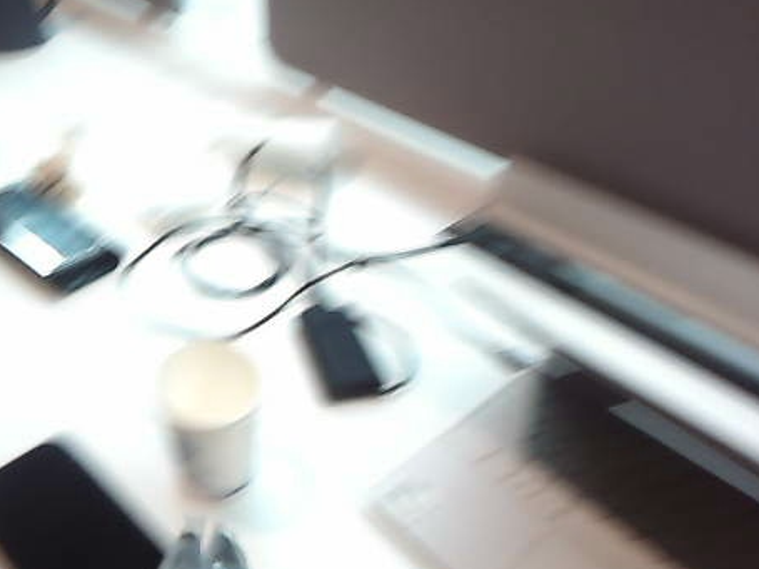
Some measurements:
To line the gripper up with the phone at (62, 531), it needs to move 128 millimeters to the left.
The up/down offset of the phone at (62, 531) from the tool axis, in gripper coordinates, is 324 millimeters down.
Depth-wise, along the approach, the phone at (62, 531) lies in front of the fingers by 250 millimeters.
